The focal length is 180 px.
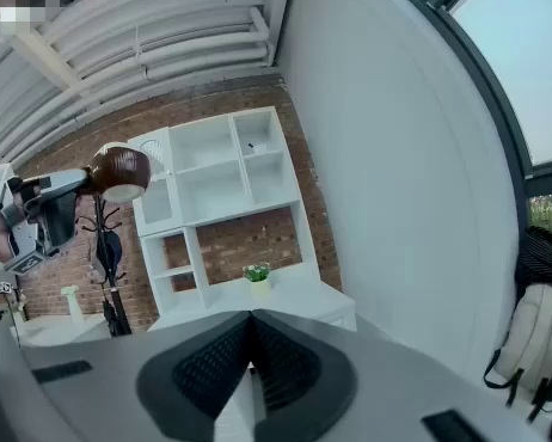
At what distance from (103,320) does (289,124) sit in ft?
6.69

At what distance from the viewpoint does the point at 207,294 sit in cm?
102.0

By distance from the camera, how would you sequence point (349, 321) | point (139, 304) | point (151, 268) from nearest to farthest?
point (349, 321) → point (151, 268) → point (139, 304)

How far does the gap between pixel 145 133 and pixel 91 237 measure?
1.00 metres

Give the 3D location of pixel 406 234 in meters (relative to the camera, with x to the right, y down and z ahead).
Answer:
(0.621, 0.063, 0.767)

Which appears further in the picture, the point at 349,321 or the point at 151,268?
the point at 151,268

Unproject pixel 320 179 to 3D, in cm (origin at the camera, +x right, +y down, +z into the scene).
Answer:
(36.6, -33.4, 143.8)

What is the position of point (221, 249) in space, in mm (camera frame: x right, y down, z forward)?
(-403, 211, 1286)

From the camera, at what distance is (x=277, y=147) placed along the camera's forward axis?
1.18 m

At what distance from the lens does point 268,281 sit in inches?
43.57

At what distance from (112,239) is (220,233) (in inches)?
29.22

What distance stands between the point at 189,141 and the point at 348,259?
147.4 cm

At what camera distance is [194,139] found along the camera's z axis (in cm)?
115.4

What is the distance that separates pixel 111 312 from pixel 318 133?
74.26 inches

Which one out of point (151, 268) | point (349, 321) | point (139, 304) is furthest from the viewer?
point (139, 304)

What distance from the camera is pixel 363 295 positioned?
1.18 m

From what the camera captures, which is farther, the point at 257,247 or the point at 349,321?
the point at 257,247

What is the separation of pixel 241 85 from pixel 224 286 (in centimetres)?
172.3

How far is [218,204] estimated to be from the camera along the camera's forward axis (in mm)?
1224

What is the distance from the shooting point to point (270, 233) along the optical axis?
1.36 meters

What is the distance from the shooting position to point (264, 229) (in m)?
1.36

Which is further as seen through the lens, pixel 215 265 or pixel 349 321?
pixel 215 265

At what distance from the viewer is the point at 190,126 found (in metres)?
1.01
